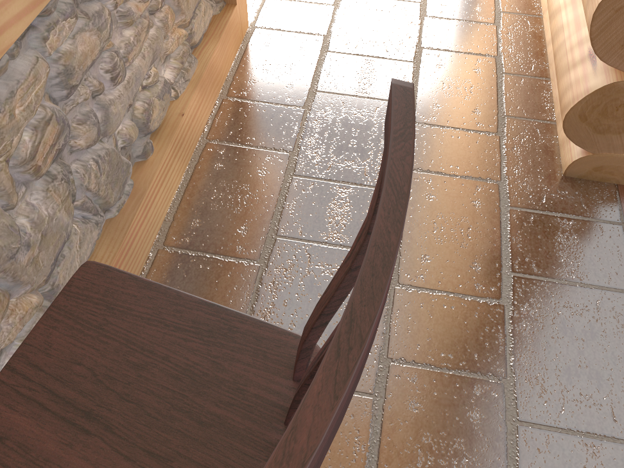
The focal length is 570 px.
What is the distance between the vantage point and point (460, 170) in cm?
223

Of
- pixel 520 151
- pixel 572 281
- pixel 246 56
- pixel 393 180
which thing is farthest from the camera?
pixel 246 56

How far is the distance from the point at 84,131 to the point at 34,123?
8.1 inches

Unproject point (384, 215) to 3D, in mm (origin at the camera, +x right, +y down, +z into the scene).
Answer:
(47, -12, 369)

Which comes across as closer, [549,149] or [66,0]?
[66,0]

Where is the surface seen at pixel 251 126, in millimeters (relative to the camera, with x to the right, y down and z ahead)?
(-248, -444, 2358)

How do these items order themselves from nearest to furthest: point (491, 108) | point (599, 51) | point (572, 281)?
1. point (599, 51)
2. point (572, 281)
3. point (491, 108)

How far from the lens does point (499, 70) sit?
2.62 meters

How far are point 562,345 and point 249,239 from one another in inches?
42.5

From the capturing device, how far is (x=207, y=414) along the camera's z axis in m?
0.76

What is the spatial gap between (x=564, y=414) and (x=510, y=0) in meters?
2.23

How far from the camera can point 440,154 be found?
7.49ft

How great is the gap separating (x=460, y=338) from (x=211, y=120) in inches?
52.4

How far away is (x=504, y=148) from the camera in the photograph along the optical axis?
231cm

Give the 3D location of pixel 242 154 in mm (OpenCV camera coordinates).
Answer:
(-276, -316, 2258)

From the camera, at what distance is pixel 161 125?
205 cm

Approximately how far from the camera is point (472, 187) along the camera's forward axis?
2.18m

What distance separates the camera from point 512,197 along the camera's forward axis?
7.05 ft

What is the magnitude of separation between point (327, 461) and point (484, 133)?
148 cm

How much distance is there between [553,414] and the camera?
1.64 meters

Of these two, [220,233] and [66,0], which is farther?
[220,233]

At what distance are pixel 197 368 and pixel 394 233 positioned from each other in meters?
0.52

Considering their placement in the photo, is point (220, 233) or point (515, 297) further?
point (220, 233)
